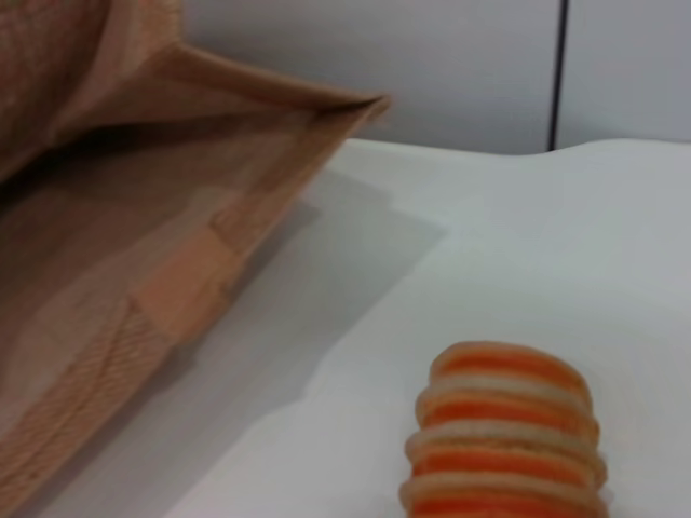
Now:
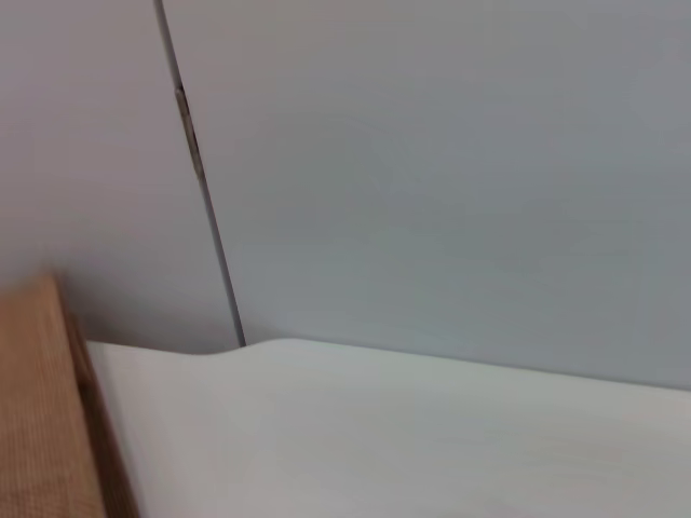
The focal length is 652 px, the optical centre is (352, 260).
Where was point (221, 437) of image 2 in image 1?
[577, 235]
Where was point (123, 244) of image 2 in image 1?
[431, 22]
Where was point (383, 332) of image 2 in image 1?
out of view
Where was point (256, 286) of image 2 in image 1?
[596, 69]
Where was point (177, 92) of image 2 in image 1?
out of view
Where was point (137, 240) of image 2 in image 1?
[451, 15]
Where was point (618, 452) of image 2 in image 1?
out of view
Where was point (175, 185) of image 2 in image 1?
out of view
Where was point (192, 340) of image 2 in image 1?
[486, 146]
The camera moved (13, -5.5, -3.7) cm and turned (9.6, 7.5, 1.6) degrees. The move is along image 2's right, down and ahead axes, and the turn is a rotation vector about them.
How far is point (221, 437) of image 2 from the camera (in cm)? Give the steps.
Same point in image 1: (577, 235)
Lens distortion: small
Without the rotation = (577, 235) rotated by (-9.6, -7.5, -1.6) degrees = (487, 339)
Disparity in x = 487 − 221 = 266 px
Pixels from centre = 487 − 352 = 135 px
Depth = (focal length × move right − pixels from centre × move ahead) / disparity = (652 × 13 − 135 × (-3.7)) / 266 = (8476 − (-499.5)) / 266 = 8975.5 / 266 = 33.7 cm
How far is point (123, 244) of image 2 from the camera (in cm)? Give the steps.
Same point in image 1: (431, 22)
Lens distortion: small
Without the rotation = (431, 22) rotated by (-9.6, -7.5, -1.6) degrees = (339, 140)
Disparity in x = 339 − 123 = 216 px
Pixels from centre = 339 − 352 = -13 px
Depth = (focal length × move right − pixels from centre × move ahead) / disparity = (652 × 13 − (-13) × (-3.7)) / 216 = (8476 − 48.1) / 216 = 8427.9 / 216 = 39.0 cm
